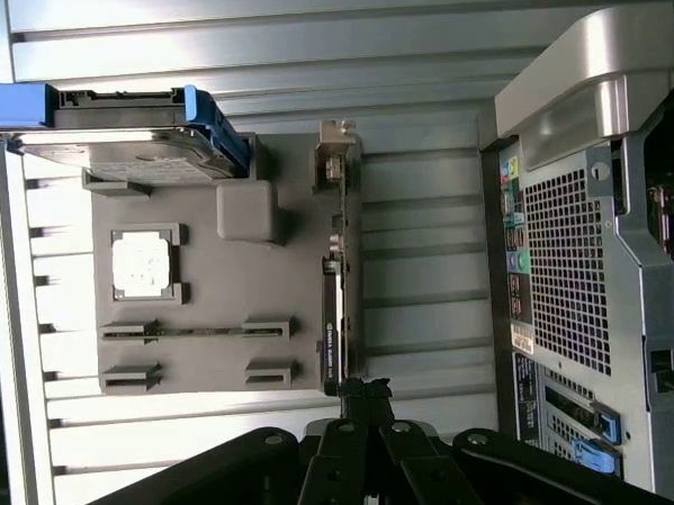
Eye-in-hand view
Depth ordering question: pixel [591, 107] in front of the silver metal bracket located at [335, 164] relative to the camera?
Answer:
yes
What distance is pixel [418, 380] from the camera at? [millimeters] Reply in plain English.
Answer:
The camera depth at pixel [418, 380] is 366 mm.
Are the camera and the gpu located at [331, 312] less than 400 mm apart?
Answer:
yes
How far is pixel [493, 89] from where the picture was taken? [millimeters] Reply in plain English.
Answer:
The z-distance from the camera to pixel [493, 89] is 367 mm.
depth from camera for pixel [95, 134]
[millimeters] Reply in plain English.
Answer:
The picture puts pixel [95, 134] at a depth of 213 mm.
